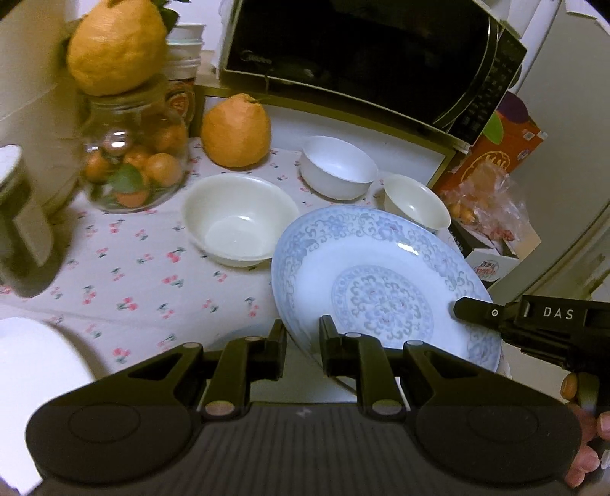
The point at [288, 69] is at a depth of 29.9 cm.
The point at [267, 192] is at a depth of 28.4 cm.
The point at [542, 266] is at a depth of 58.1 cm.
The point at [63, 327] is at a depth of 16.5 cm.
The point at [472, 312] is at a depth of 17.6 cm.
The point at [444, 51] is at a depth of 27.3 cm.
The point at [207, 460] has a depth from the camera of 4.2 cm.
